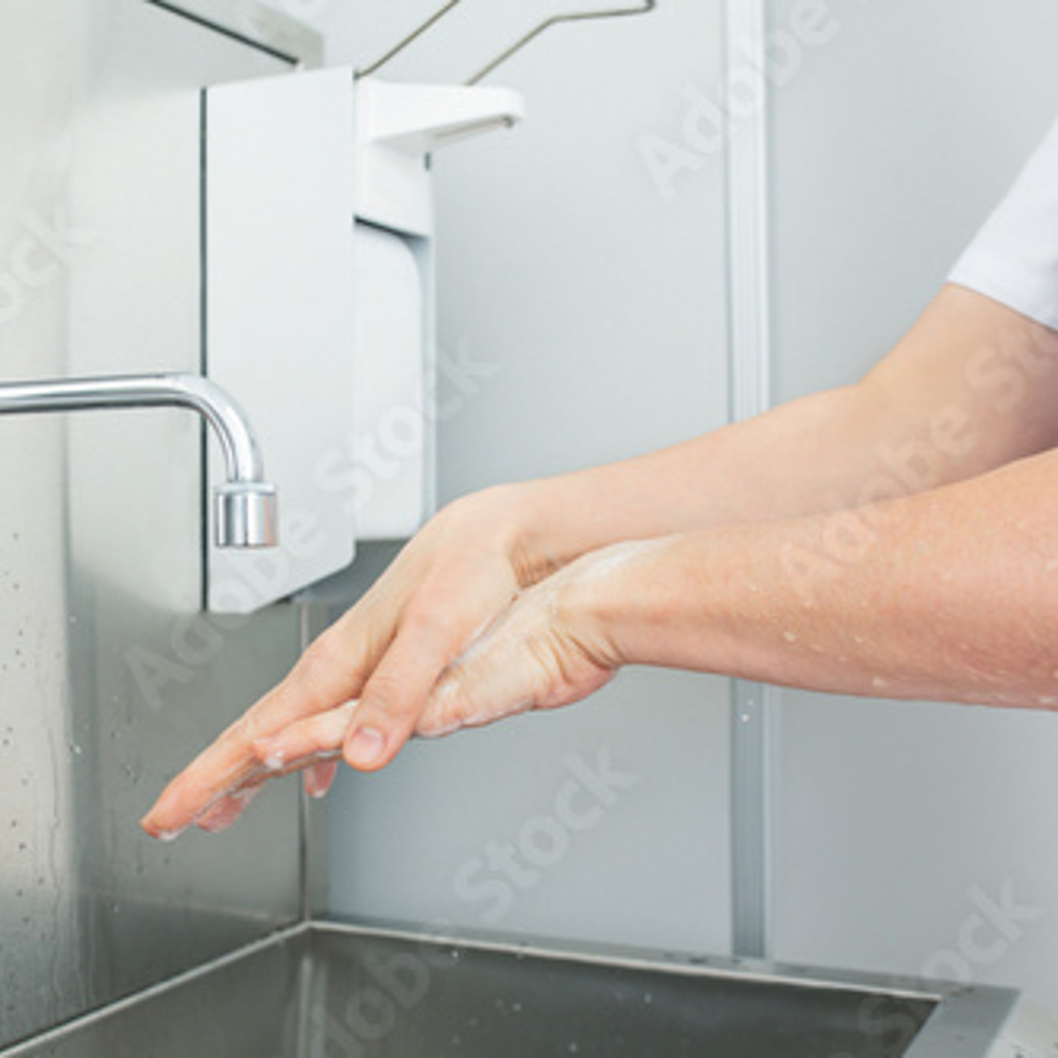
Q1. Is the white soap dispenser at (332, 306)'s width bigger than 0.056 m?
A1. yes

